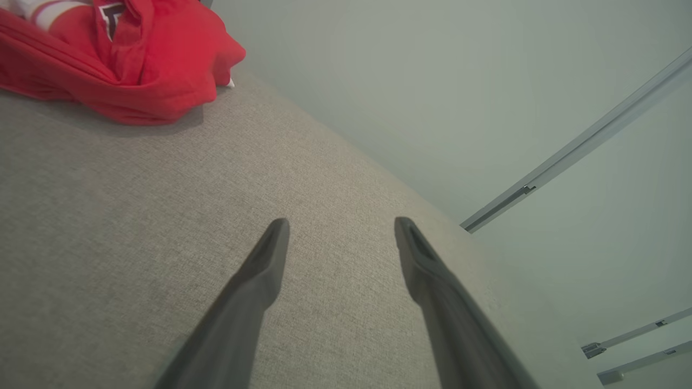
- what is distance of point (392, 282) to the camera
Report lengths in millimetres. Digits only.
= 270
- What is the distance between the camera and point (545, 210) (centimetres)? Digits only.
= 84.5
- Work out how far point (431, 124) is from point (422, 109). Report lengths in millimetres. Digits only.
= 48
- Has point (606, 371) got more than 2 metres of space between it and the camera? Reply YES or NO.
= NO
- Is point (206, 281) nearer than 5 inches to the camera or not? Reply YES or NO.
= NO
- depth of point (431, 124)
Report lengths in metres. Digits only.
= 0.717
